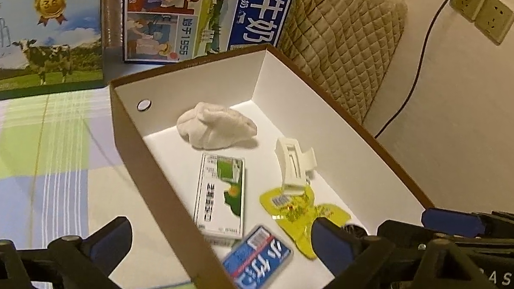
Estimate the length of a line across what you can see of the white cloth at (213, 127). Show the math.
Physical size ≈ 10.9 cm
Edge pixels: (177, 121), (255, 135)
Size in pixels = √((255 − 177)² + (135 − 121)²) = 79 px
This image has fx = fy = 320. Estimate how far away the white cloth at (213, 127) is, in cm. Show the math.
Distance = focal length × physical size / size in pixels = 320 × 10.9 / 79 = 44.2 cm
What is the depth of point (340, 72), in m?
0.73
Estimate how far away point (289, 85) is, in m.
0.44
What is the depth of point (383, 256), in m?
0.08
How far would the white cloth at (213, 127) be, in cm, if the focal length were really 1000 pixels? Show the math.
Distance = focal length × physical size / size in pixels = 1000 × 10.9 / 79 = 138.0 cm
